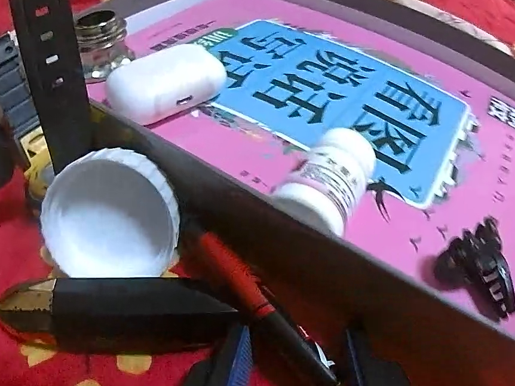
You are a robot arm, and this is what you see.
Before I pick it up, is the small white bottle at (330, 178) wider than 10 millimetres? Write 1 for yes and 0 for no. 1
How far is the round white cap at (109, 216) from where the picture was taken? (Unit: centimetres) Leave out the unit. 11.3
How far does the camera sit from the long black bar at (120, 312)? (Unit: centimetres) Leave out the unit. 10.2
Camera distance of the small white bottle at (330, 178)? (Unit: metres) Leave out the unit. 0.117
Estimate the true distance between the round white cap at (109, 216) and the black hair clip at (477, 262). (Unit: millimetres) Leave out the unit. 129
